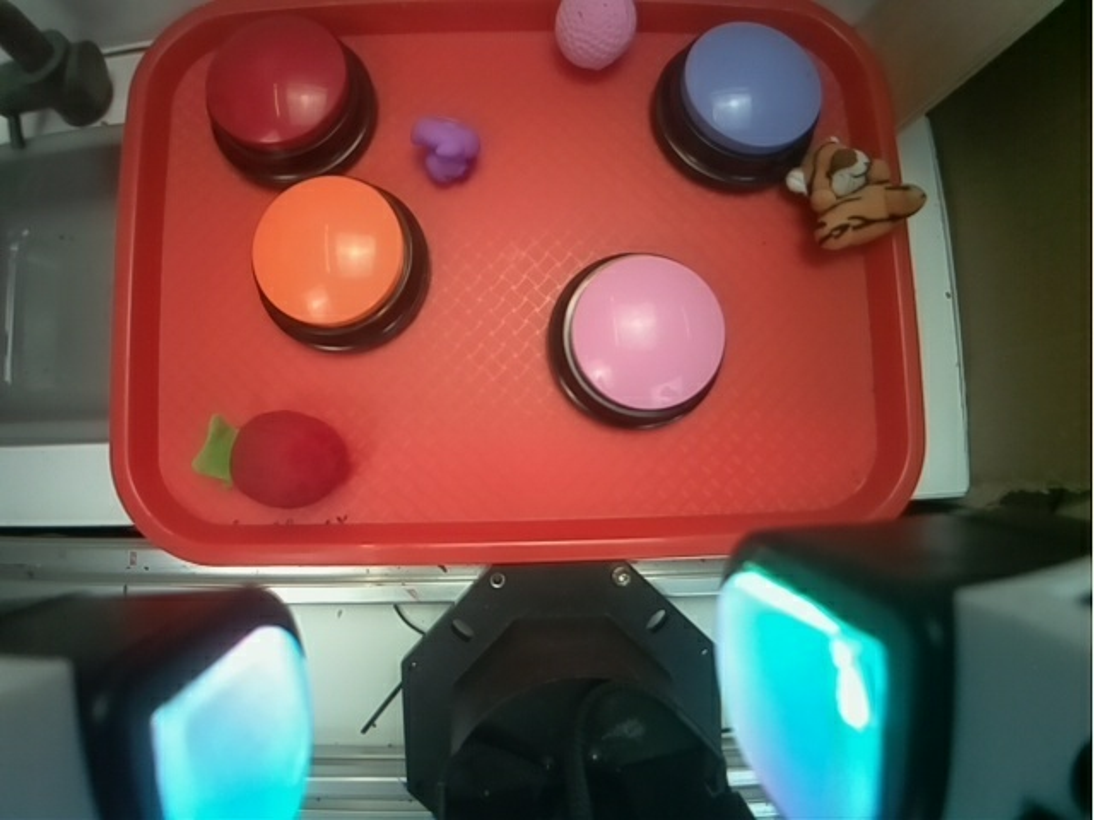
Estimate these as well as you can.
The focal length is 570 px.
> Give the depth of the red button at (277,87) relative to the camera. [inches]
10.2 inches
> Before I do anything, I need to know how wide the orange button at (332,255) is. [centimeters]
7.0 centimeters
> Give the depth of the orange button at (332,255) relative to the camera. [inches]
9.9 inches
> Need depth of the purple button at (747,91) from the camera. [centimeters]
26.2 centimeters
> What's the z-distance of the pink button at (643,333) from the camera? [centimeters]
25.3 centimeters
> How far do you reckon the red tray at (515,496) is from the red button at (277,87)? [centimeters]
22.9 centimeters
